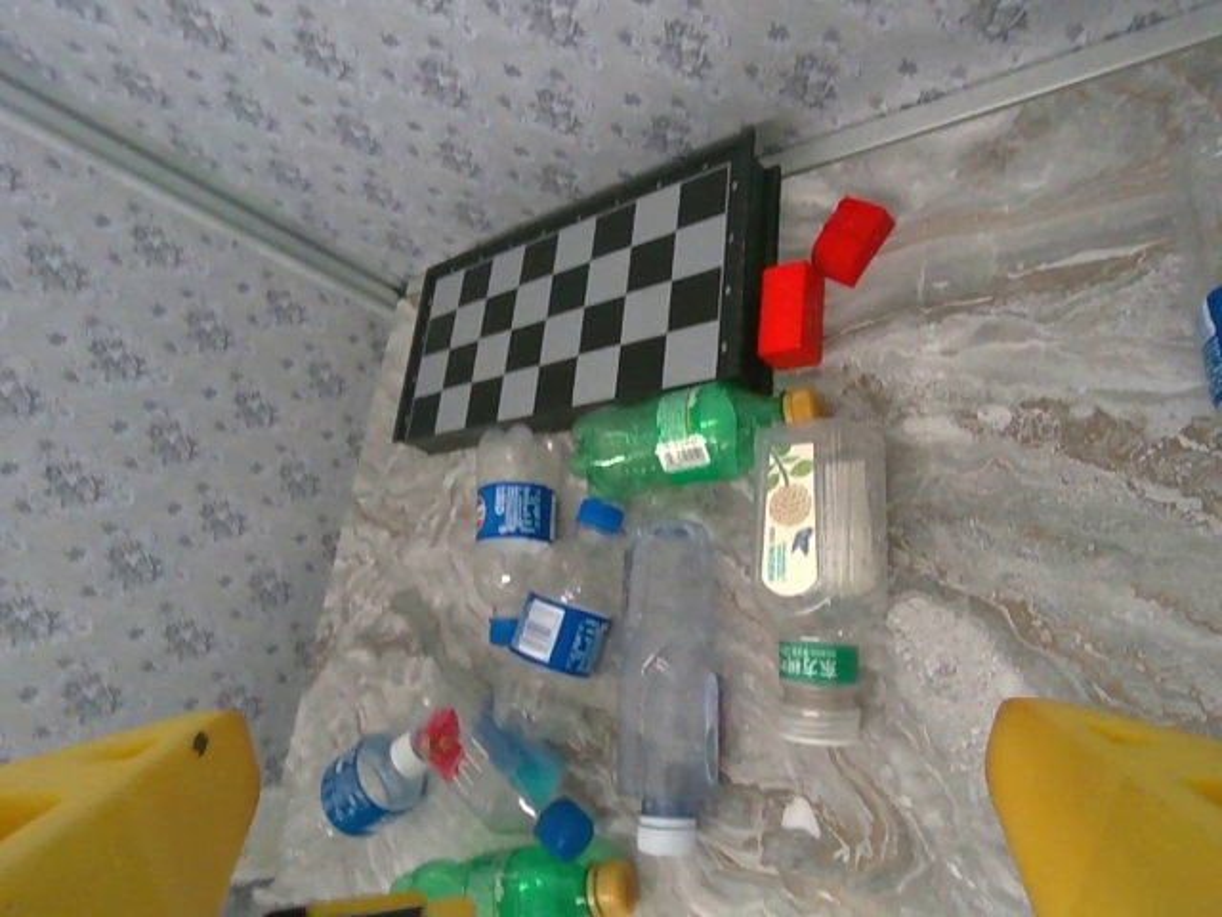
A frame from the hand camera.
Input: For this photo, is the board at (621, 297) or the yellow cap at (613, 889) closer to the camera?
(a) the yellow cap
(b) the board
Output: (a)
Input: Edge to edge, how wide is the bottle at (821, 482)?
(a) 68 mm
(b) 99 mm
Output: (a)
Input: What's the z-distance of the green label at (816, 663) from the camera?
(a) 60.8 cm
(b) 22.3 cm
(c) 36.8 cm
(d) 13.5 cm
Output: (c)
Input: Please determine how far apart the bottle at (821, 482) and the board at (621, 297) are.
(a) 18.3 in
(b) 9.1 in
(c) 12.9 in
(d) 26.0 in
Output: (b)
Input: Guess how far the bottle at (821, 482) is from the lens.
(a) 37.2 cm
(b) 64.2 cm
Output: (a)
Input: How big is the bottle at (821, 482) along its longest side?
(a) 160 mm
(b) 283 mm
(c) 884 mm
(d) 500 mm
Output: (a)
